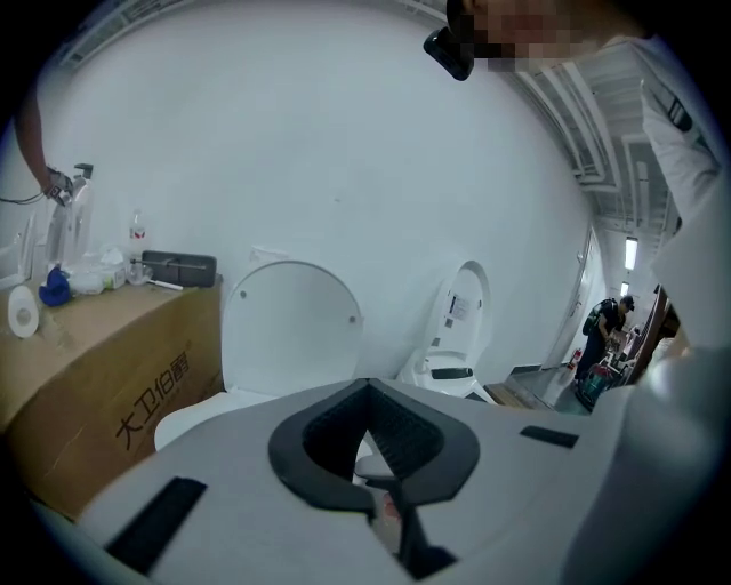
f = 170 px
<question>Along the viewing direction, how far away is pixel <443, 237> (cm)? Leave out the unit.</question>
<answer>73.3</answer>
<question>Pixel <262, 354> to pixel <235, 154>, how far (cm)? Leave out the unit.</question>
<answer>72.9</answer>
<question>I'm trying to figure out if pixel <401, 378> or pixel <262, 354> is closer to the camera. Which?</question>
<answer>pixel <262, 354></answer>
